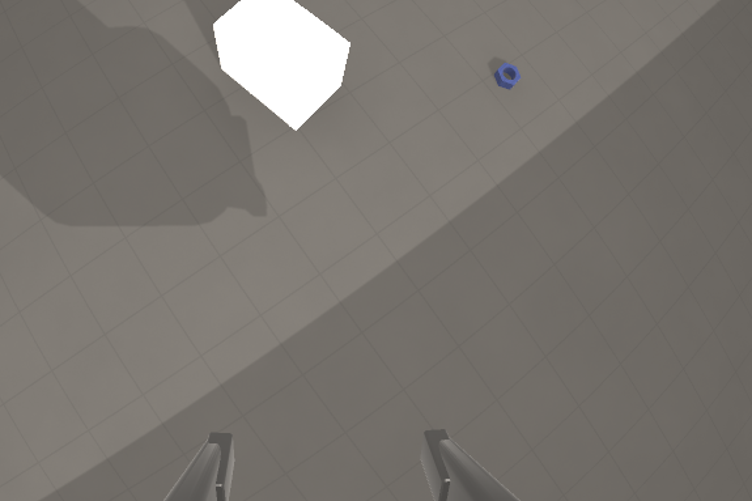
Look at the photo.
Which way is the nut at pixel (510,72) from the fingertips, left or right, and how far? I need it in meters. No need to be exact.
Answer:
0.12 to the right
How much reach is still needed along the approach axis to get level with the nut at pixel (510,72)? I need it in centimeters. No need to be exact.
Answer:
17
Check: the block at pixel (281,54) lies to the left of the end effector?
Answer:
Yes.
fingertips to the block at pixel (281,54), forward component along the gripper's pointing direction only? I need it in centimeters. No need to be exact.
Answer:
12
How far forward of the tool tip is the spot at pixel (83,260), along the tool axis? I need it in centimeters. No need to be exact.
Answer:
12
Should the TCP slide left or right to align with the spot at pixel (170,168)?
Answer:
left
